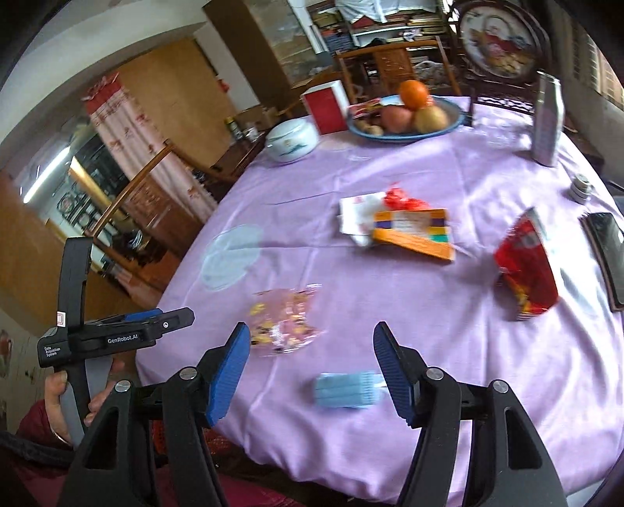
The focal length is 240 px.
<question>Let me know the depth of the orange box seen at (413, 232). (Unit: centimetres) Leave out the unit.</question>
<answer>30.1</answer>
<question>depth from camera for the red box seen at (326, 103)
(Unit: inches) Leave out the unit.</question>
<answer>21.3</answer>
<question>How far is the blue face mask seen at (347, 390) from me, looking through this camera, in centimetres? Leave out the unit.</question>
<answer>20.1</answer>
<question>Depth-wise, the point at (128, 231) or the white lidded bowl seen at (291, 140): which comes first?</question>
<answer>white lidded bowl seen at (291, 140)</answer>
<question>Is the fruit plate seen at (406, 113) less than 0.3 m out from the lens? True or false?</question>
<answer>False.</answer>
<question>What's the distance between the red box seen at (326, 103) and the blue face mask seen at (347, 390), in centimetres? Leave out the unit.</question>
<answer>65.0</answer>
